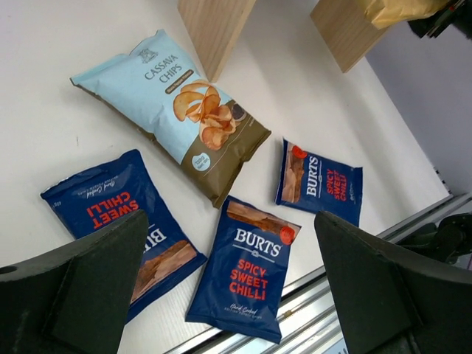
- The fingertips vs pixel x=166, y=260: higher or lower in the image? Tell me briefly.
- The fingertips are higher in the image.
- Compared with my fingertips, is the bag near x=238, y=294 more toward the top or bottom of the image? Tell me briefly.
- The bag near x=238, y=294 is nearer the bottom of the image than the fingertips.
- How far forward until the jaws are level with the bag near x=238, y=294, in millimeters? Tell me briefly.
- To be level with the bag near x=238, y=294, the gripper must still advance 54 millimeters.
